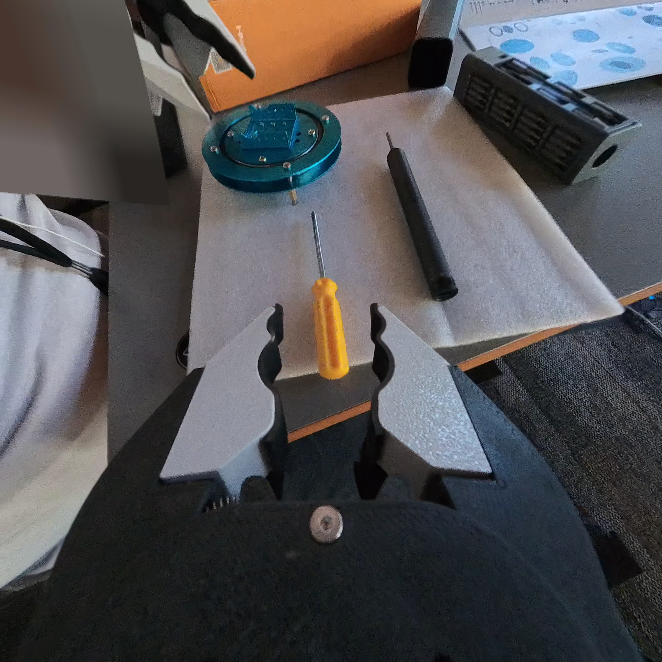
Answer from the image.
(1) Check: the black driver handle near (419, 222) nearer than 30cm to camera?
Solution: yes
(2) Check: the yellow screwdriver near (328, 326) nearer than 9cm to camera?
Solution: no
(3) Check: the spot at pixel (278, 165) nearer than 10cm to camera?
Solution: no
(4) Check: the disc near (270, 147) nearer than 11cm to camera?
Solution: no
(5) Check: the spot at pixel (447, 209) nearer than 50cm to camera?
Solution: yes
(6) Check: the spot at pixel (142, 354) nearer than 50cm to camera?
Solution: yes
